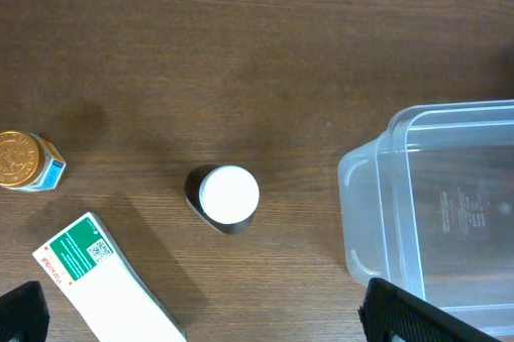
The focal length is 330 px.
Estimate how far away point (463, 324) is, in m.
0.07
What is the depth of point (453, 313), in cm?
27.8
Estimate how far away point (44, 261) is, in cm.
23.4
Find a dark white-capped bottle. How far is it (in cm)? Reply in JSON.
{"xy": [221, 187], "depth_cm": 16.4}
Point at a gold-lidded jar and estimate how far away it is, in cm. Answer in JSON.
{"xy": [12, 152], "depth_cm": 22.0}
